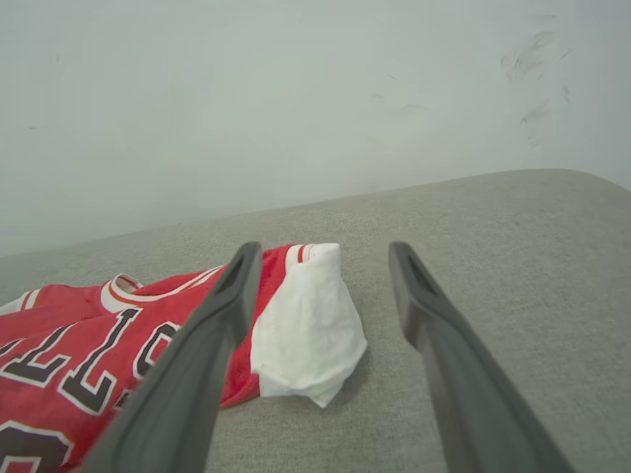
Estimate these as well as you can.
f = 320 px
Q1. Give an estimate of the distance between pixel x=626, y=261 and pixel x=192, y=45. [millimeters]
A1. 581 mm.

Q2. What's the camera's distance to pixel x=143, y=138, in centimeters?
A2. 55.0 cm.

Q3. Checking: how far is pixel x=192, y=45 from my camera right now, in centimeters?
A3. 47.7 cm.

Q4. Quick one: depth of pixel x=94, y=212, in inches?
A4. 24.7 in.

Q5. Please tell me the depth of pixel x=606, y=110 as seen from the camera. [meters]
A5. 0.510 m.

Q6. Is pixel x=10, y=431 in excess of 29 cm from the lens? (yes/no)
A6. No.

